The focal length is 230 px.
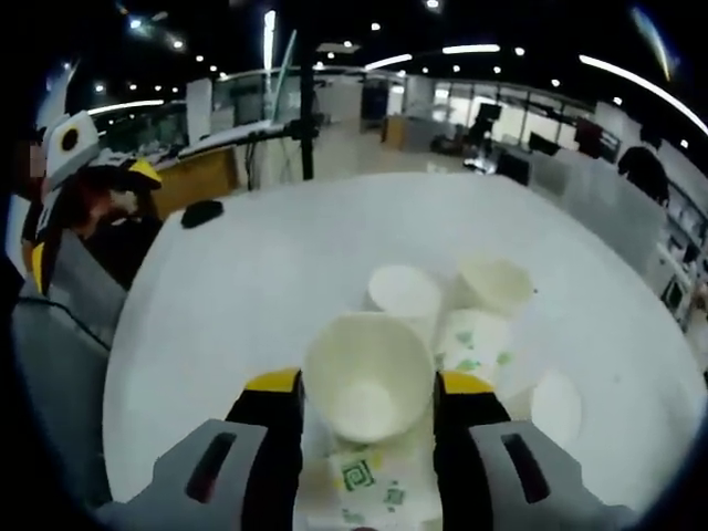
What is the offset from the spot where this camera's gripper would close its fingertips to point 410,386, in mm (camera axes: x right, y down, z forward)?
(11, 3, -22)

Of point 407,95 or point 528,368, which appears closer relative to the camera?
point 528,368

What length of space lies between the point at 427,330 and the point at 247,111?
604.6 centimetres

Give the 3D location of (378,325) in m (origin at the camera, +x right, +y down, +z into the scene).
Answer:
(0.007, 0.032, 0.132)

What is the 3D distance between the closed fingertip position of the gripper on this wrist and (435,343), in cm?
5.2

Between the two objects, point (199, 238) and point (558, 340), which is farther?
point (199, 238)

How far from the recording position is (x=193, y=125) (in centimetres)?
349.1

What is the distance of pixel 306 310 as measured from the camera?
24.2 centimetres

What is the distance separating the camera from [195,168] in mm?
1240

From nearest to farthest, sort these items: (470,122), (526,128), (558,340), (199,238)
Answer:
(558,340), (199,238), (526,128), (470,122)

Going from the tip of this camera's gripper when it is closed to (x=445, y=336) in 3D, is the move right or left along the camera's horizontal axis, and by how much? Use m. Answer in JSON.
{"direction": "right", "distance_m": 0.046}

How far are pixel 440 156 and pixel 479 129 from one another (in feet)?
3.522

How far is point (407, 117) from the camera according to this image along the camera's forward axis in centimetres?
412.1

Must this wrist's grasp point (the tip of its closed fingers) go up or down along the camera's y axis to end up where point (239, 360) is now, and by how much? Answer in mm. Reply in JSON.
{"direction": "down", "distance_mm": 30}

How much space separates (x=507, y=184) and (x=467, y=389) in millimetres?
913

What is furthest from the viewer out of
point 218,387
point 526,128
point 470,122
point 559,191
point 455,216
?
point 470,122

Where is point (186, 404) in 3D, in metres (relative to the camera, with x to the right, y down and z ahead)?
(-0.162, 0.122, 0.139)

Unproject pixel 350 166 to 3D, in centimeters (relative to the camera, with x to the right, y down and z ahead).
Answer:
(-24.5, -160.8, 341.9)

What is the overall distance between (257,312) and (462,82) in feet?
19.570

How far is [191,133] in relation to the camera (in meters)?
3.578

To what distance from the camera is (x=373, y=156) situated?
3.939 metres

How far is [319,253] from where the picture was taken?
320 mm

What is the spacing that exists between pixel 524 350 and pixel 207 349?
337 millimetres

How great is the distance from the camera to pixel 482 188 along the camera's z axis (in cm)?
63.4

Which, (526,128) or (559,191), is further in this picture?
(526,128)

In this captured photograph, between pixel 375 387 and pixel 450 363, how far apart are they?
6.3 cm

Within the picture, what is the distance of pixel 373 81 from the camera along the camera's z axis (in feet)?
13.512
